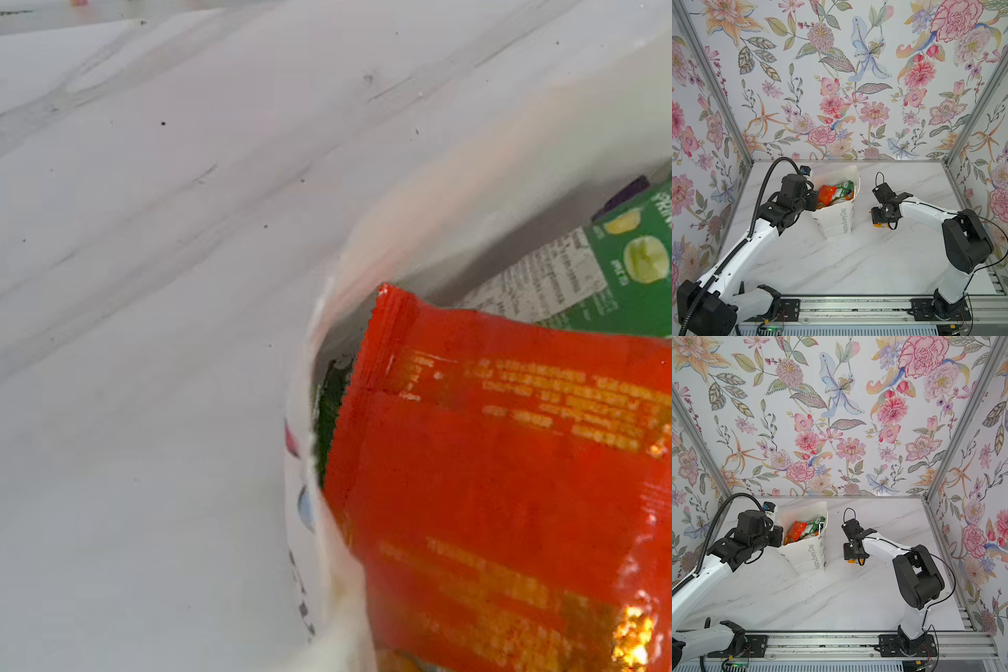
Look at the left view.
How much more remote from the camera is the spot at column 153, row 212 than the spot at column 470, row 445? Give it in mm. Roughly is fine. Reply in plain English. Approximately 248 mm.
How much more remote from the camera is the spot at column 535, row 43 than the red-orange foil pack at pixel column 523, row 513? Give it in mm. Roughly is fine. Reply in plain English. Approximately 327 mm.
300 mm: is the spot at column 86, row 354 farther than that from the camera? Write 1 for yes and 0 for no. 1
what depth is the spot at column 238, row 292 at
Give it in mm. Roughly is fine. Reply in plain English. Around 391 mm.
